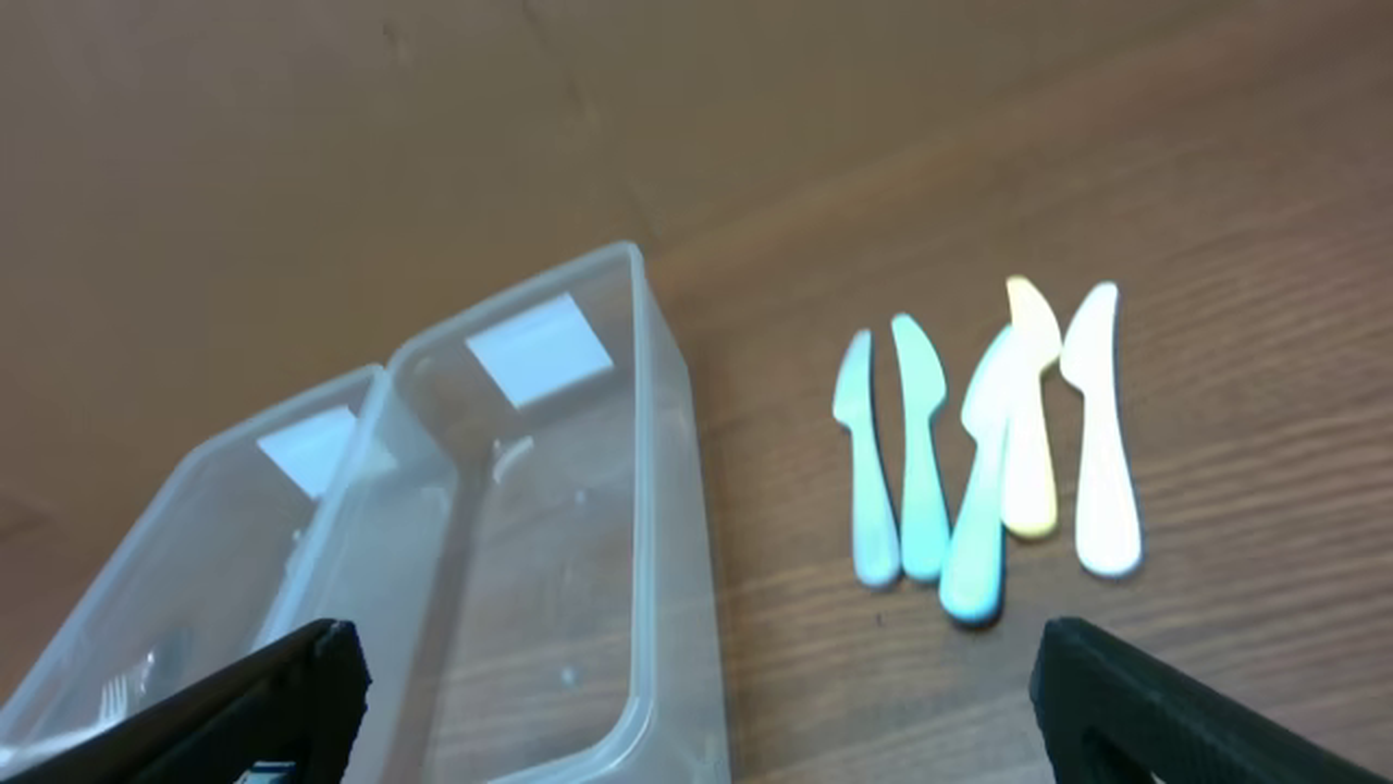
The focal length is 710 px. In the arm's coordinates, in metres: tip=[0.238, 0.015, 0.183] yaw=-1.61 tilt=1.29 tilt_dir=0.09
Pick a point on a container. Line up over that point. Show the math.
Container: at (501, 543)
Spot straight below the gripper: below the picture
Error right in the picture ≈ -0.223 m
Error up in the picture ≈ 0.214 m
Picture right, in the arm's axes = (cos(yaw), sin(yaw)) = (cos(-1.61), sin(-1.61)) = (-0.039, -0.999)
Picture up, in the arm's axes = (-sin(yaw), cos(yaw)) = (0.999, -0.039)
Move = error right × picture right + error up × picture up = -0.223 × (-0.039, -0.999) + 0.214 × (0.999, -0.039) = (0.222, 0.214) m
Target = tip + move = (0.238, 0.015) + (0.222, 0.214) = (0.460, 0.229) m
Length of the move = √(0.222² + 0.214²) = 0.308 m
Already lined up (within 0.02 m)? 0.308 ≥ 0.02, so no
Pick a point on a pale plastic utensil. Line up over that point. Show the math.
Pale plastic utensil: at (873, 515)
Spot straight below the gripper: below the picture
Error right in the picture ≈ 0.005 m
Error up in the picture ≈ 0.161 m
Picture right, in the arm's axes = (cos(yaw), sin(yaw)) = (cos(-1.61), sin(-1.61)) = (-0.039, -0.999)
Picture up, in the arm's axes = (-sin(yaw), cos(yaw)) = (0.999, -0.039)
Move = error right × picture right + error up × picture up = 0.005 × (-0.039, -0.999) + 0.161 × (0.999, -0.039) = (0.161, -0.011) m
Target = tip + move = (0.238, 0.015) + (0.161, -0.011) = (0.399, 0.004) m
Length of the move = √(0.161² + (-0.011)²) = 0.161 m
Already lined up (within 0.02 m)? 0.161 ≥ 0.02, so no
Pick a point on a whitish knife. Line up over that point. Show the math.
Whitish knife: at (921, 369)
Spot straight below the gripper: below the picture
Error right in the picture ≈ 0.047 m
Error up in the picture ≈ 0.250 m
Picture right, in the arm's axes = (cos(yaw), sin(yaw)) = (cos(-1.61), sin(-1.61)) = (-0.039, -0.999)
Picture up, in the arm's axes = (-sin(yaw), cos(yaw)) = (0.999, -0.039)
Move = error right × picture right + error up × picture up = 0.047 × (-0.039, -0.999) + 0.250 × (0.999, -0.039) = (0.248, -0.057) m
Target = tip + move = (0.238, 0.015) + (0.248, -0.057) = (0.486, -0.042) m
Length of the move = √(0.248² + (-0.057)²) = 0.254 m
Already lined up (within 0.02 m)? 0.254 ≥ 0.02, so no
